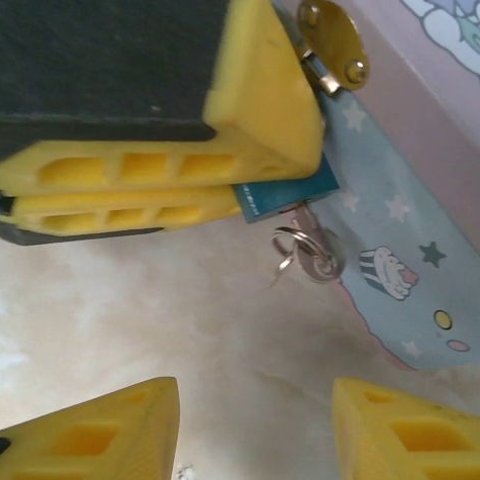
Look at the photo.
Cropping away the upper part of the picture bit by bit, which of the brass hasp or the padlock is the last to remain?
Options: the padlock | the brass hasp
the padlock
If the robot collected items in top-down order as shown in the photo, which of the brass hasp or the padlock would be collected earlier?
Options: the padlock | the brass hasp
the brass hasp
